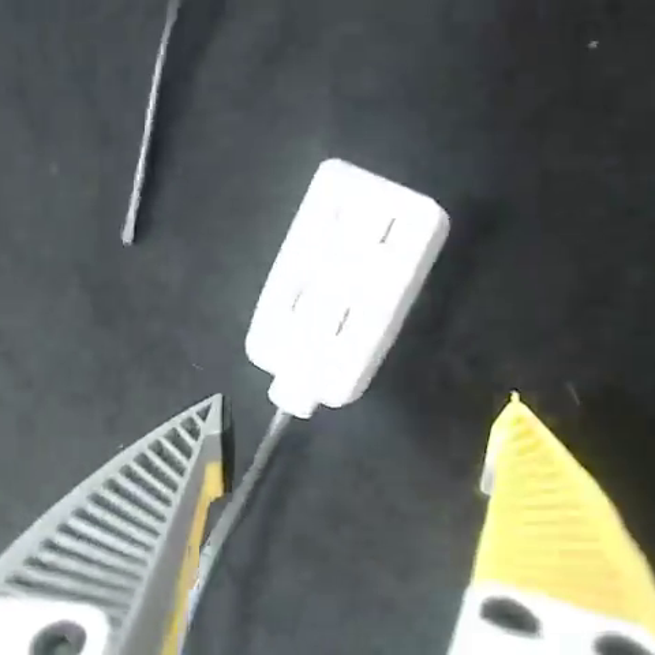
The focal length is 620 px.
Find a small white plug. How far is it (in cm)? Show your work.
Location: (365, 239)
Edges: (283, 410), (392, 182)
Span in the image = √((392 - 283)² + (410 - 182)²) = 253 px
Actual span ≈ 5.7 cm
Distance = focal length · actual span / span in the image = 620 · 5.7 / 253 = 14.0 cm
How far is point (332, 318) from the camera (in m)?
0.138
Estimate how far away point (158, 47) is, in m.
0.179
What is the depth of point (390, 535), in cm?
15.0
